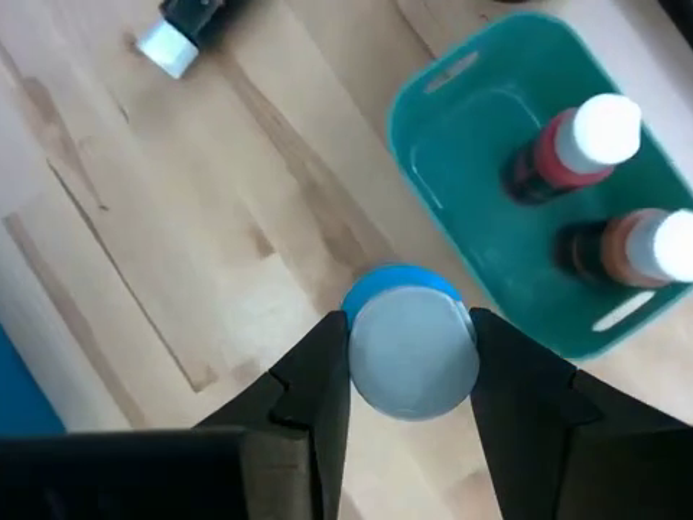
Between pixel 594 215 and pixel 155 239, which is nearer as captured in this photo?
pixel 594 215

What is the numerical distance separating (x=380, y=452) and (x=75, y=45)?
309 millimetres

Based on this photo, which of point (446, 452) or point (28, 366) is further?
point (28, 366)

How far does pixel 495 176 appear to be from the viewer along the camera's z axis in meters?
0.272

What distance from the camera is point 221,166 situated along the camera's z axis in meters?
0.287

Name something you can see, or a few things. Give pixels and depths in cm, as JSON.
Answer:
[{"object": "small teal bin", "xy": [484, 253], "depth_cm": 27.1}]

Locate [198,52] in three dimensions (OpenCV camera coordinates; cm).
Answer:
(-9.0, -12.6, 28.9)

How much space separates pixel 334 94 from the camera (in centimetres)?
28.2

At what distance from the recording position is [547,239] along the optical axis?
26.7cm

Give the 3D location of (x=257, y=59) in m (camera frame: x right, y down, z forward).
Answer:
(-0.053, -0.121, 0.286)

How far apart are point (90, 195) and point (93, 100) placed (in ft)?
0.193

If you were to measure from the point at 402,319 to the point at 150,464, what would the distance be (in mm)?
62

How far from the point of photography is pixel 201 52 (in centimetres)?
28.9

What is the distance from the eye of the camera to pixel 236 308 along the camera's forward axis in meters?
0.284

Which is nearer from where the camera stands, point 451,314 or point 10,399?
point 451,314

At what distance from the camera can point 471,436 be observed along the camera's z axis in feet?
0.890

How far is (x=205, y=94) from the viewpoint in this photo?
289 mm

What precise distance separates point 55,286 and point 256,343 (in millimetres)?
128
